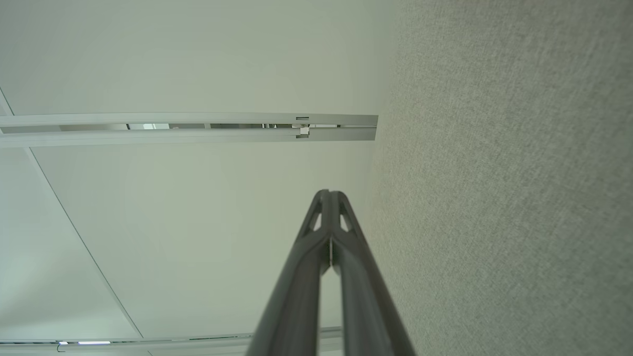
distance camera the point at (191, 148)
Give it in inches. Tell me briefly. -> Its depth is about 24.6 inches.
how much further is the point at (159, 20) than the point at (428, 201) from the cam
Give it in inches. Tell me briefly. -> 10.0 inches more distance.
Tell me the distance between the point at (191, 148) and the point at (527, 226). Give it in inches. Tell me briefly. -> That's roughly 25.4 inches.
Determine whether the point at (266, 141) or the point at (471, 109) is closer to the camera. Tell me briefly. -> The point at (471, 109) is nearer the lens.
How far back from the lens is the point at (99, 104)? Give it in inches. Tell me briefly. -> Roughly 22.1 inches from the viewpoint.
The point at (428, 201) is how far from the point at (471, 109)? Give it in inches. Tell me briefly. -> About 3.7 inches.
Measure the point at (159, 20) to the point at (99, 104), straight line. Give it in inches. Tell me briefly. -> Around 9.2 inches.
